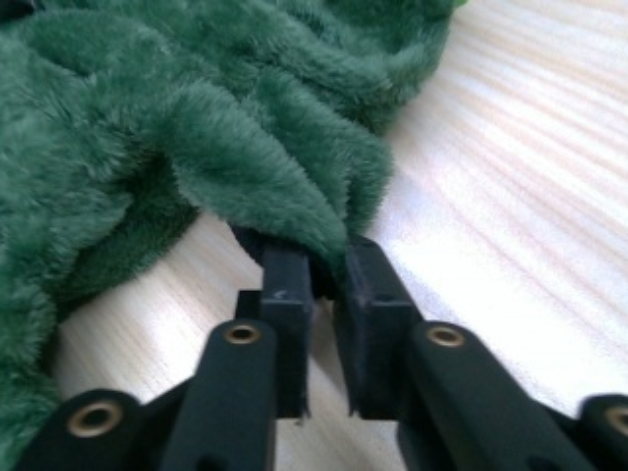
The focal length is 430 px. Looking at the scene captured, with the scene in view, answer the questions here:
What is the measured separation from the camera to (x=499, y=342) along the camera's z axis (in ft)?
0.380

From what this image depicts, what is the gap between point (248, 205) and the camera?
9.0cm

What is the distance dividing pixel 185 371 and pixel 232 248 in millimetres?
38

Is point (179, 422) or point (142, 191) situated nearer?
point (179, 422)

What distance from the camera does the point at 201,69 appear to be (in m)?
0.110

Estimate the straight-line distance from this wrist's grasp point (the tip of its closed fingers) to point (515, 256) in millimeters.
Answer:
59

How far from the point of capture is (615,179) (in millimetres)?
134

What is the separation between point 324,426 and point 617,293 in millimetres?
85

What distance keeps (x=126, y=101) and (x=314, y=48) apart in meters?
0.048

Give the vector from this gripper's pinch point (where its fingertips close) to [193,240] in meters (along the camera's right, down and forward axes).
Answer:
(-0.033, -0.005, 0.004)

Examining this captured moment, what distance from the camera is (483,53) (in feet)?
0.509

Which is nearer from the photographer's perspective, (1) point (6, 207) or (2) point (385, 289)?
(2) point (385, 289)

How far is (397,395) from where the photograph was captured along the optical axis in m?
0.074

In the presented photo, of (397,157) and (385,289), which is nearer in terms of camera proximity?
(385,289)

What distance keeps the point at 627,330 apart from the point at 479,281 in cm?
3.7

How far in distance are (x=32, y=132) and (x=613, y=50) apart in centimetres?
18.1

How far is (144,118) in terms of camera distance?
9.4 cm

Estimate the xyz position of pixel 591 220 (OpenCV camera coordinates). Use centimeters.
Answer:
(7.9, -0.4, 12.9)

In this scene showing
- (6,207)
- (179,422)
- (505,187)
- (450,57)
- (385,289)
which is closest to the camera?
(179,422)

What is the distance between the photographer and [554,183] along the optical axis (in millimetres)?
134

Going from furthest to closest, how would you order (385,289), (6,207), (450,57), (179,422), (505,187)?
1. (450,57)
2. (505,187)
3. (6,207)
4. (385,289)
5. (179,422)

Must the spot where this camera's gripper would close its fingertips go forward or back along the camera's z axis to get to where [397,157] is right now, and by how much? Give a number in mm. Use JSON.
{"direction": "forward", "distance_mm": 26}

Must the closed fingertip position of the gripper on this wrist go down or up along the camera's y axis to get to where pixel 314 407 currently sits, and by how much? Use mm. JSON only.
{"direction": "down", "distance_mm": 37}

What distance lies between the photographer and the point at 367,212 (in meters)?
0.113

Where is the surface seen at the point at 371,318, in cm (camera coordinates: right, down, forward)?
(0.9, 1.4, 7.2)

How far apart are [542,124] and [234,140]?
0.346ft

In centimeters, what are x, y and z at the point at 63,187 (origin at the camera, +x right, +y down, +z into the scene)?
(-5.9, -1.1, 9.5)
